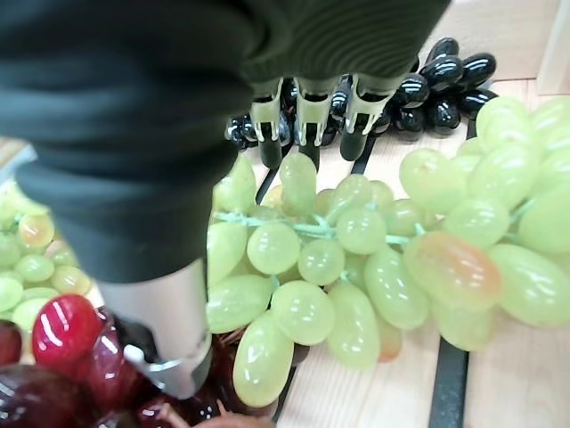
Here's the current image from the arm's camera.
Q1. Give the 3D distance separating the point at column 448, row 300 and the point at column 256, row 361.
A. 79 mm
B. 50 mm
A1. A.

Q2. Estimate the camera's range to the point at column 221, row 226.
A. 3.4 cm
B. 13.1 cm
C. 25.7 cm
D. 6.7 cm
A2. B.

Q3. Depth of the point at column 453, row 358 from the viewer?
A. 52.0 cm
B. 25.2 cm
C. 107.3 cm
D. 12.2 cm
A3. D.

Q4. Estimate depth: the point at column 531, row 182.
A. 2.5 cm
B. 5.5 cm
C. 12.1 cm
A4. C.

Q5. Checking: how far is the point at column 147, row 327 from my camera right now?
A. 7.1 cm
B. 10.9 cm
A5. A.

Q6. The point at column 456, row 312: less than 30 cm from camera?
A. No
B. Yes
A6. B.

